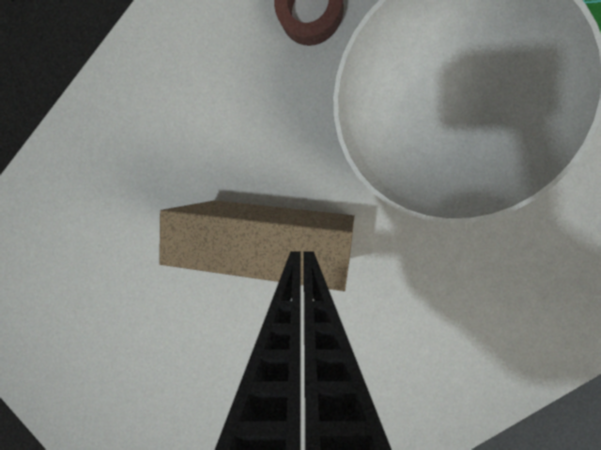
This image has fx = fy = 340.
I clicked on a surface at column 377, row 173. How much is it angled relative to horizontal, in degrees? 62
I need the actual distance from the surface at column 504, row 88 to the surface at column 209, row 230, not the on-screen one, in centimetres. 23.7
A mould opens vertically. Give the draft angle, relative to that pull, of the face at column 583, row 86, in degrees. 12
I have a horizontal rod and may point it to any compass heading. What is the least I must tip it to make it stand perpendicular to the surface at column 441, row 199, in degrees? 30
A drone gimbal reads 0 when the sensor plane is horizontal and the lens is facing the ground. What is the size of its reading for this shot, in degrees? 13
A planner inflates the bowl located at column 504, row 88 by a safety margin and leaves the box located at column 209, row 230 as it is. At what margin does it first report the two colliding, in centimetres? 2.6
